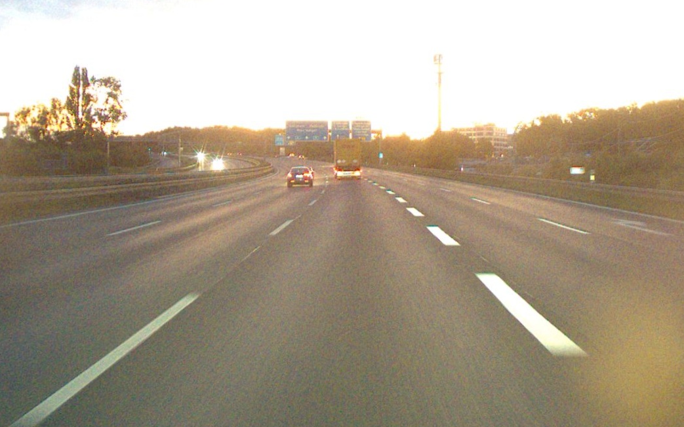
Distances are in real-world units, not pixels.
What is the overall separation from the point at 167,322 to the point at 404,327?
2409 mm

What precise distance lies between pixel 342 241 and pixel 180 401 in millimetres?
15322

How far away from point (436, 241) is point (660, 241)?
4.59 meters

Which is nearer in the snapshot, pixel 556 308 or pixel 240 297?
pixel 556 308

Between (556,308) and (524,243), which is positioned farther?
(524,243)

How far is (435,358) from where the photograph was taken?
8.76m

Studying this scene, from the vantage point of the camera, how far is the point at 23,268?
661 inches

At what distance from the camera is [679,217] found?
30.7 m

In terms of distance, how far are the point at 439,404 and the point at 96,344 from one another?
12.1 feet

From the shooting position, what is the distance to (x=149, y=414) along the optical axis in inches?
268

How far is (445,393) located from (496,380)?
2.34ft

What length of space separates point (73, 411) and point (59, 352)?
7.47 ft

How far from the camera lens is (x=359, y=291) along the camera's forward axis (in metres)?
13.4

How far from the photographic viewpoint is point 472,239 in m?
22.9

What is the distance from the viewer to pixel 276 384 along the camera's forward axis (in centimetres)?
767

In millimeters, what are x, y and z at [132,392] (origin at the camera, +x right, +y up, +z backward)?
(-1438, -1175, -7425)

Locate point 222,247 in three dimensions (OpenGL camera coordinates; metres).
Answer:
(-2.30, -0.63, -20.70)

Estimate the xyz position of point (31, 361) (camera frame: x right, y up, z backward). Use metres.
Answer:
(-2.50, -1.14, -8.72)

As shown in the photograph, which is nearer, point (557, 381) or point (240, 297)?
point (557, 381)

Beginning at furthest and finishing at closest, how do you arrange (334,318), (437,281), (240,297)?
(437,281) → (240,297) → (334,318)

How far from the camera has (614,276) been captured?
596 inches

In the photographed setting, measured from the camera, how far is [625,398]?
7.14 m

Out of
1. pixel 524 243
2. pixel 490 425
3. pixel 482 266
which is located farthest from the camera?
pixel 524 243
